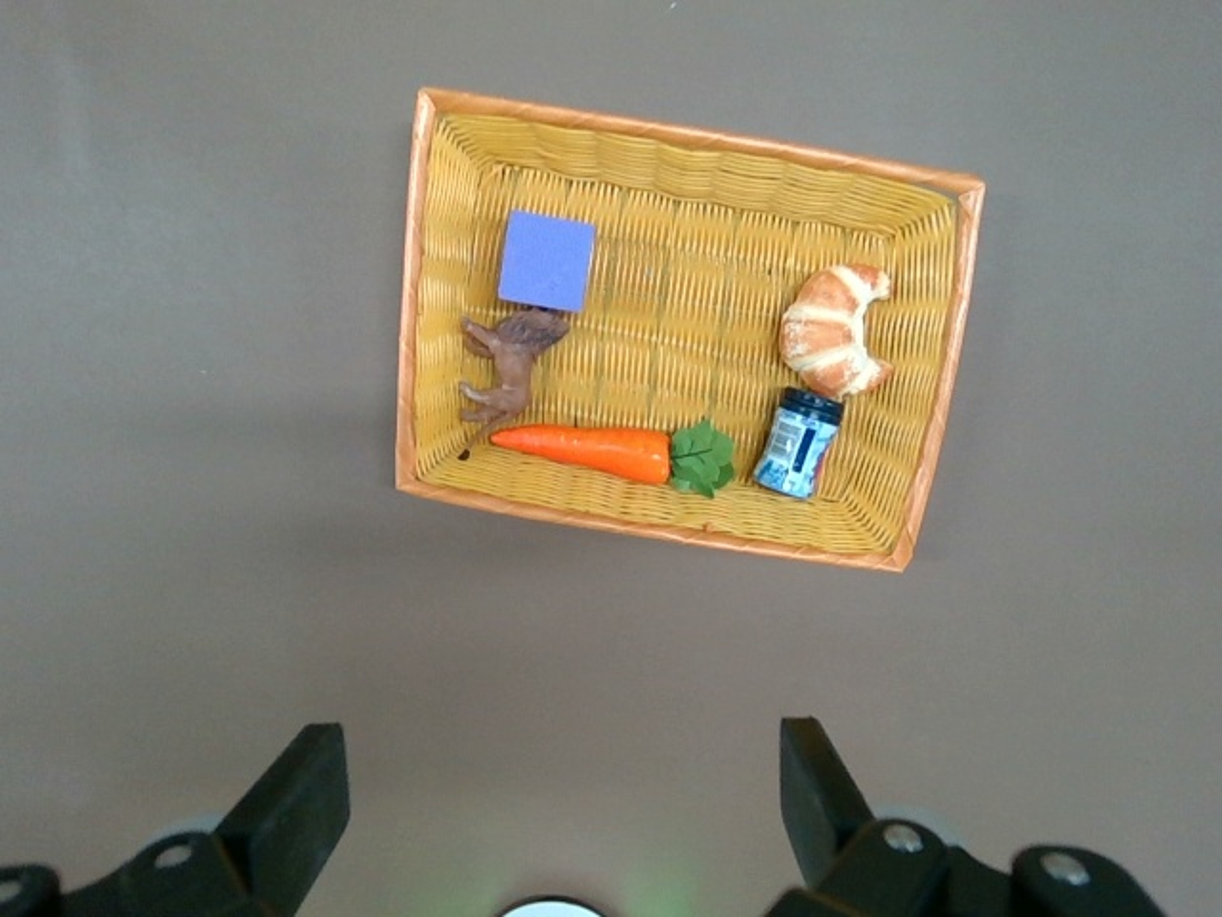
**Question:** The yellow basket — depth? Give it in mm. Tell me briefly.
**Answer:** From where the picture was taken, the yellow basket is about 542mm away.

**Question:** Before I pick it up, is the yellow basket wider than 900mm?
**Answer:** no

